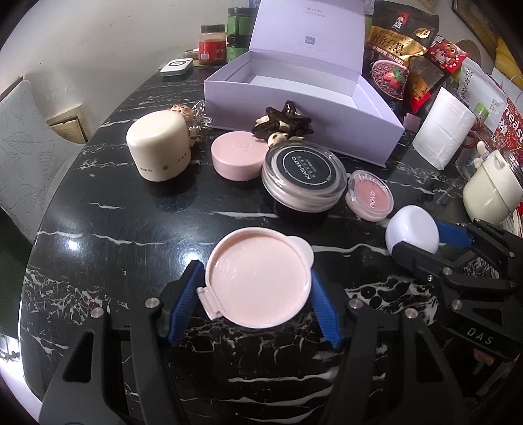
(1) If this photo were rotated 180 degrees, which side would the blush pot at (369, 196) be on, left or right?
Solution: left
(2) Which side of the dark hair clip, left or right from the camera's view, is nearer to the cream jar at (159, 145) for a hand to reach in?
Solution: left
